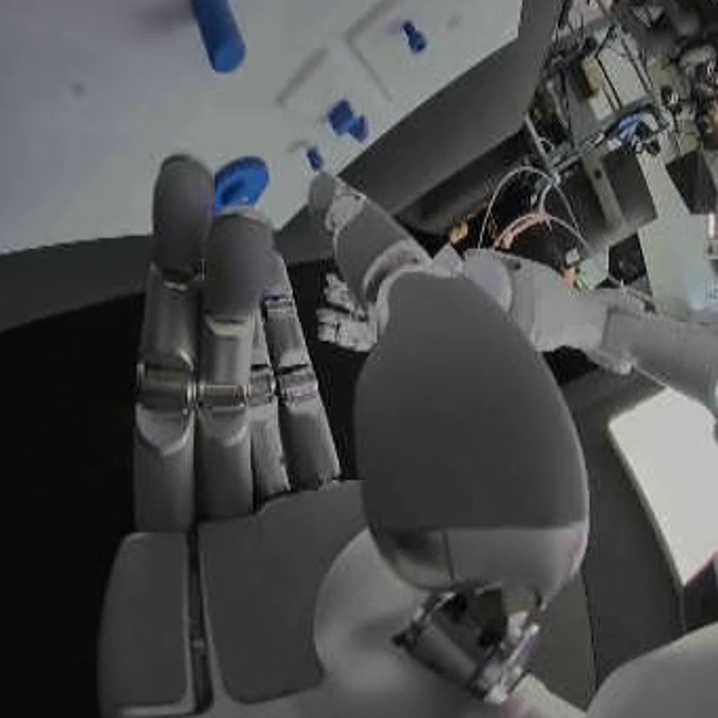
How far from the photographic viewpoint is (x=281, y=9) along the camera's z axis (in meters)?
0.107

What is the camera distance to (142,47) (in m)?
0.079

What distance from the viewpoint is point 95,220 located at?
15.6cm

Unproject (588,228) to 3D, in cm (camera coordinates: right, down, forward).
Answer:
(106.6, -44.4, 99.9)

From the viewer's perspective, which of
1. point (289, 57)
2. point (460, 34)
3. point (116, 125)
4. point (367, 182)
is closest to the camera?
point (116, 125)

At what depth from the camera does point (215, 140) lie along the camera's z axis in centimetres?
17.5

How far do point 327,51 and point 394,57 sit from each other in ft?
0.225

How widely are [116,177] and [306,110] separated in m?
0.161

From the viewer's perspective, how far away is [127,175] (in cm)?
14.6

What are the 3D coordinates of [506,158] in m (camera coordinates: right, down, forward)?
(0.765, -0.789, 1.178)

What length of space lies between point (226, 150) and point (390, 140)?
0.788 ft

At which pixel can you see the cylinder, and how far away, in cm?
(217,26), 7.3 cm

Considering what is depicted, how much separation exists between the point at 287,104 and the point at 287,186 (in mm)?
127

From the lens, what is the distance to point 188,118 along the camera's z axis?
0.464 feet

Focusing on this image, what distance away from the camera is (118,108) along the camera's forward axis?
9.9 centimetres

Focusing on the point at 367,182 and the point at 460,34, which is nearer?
the point at 460,34

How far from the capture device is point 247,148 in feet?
0.678

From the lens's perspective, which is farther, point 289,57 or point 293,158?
point 293,158
